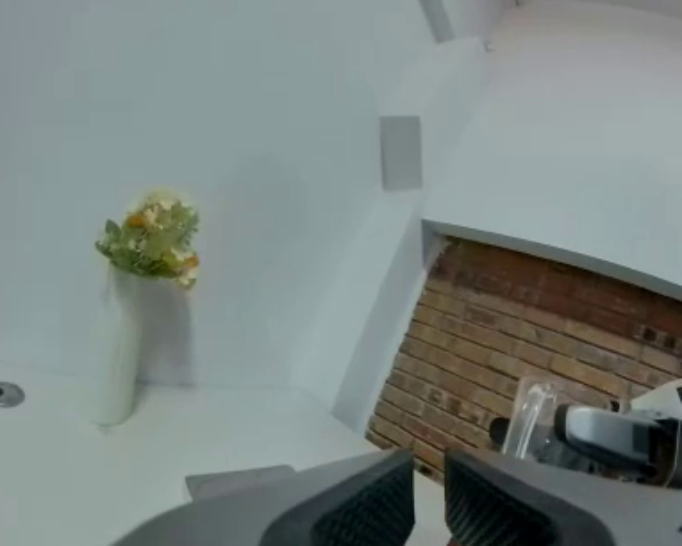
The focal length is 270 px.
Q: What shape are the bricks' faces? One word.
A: Rectangular
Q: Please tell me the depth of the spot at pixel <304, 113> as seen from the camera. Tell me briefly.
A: About 64.7cm from the camera.
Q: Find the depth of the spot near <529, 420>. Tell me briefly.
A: The depth is 11.8cm.
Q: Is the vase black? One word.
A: White
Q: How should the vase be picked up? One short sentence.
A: Grip it gently around its body and keep it upright.
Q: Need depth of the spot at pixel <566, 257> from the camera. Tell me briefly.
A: Close to 54.3cm.
